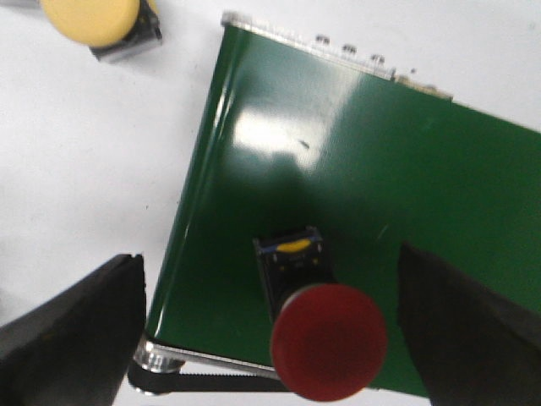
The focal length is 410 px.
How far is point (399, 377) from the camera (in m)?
0.225
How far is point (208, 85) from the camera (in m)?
0.252
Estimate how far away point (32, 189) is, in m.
0.250
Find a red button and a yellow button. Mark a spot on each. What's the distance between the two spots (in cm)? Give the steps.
Red button: pixel (330, 336), depth ≈ 13.1 cm
Yellow button: pixel (95, 23), depth ≈ 17.0 cm
Difference across the image ≈ 14.5 cm
Depth difference = 17.0 − 13.1 = 3.9 cm
Straight-line distance = √(difference across the image² + depth difference²) = √(14.5² + 3.9²) = 15.0 cm
